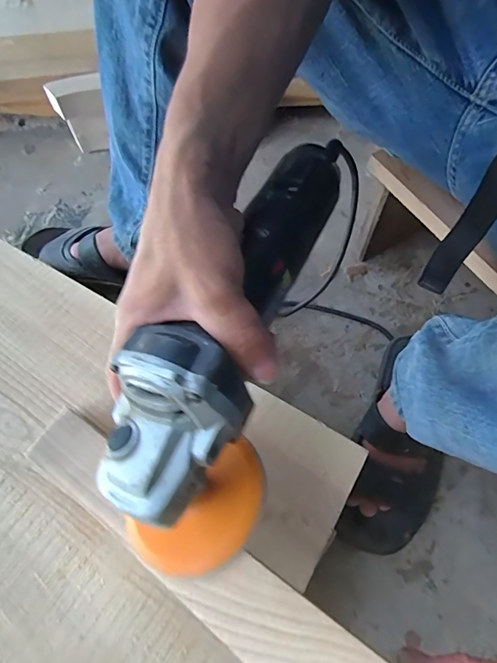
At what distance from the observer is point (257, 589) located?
0.220m

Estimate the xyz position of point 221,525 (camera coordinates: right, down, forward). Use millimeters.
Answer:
(-17, 119, 246)

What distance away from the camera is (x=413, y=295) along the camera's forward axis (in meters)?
0.596

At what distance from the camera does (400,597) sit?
428 mm

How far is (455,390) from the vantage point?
267 millimetres

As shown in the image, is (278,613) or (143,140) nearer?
(278,613)

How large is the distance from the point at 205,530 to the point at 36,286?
0.320 metres

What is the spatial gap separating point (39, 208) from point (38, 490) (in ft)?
1.771

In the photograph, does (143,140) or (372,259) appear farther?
(372,259)

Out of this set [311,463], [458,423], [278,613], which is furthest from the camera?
[311,463]

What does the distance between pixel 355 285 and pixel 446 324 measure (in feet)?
0.776

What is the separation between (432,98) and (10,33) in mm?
712

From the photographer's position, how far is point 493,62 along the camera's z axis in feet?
0.935

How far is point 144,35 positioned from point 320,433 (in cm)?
38.8

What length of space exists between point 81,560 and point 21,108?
2.556 feet

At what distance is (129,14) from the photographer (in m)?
0.360

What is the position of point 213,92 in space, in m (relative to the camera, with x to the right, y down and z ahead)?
(-0.020, -0.134, 0.224)

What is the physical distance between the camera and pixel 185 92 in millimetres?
225

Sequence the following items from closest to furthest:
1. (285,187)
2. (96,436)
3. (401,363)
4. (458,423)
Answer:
(458,423)
(285,187)
(96,436)
(401,363)

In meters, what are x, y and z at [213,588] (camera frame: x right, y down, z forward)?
(-0.020, 0.146, 0.227)

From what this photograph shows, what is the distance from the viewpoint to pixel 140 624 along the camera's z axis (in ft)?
0.952

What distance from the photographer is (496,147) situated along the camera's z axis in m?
0.298
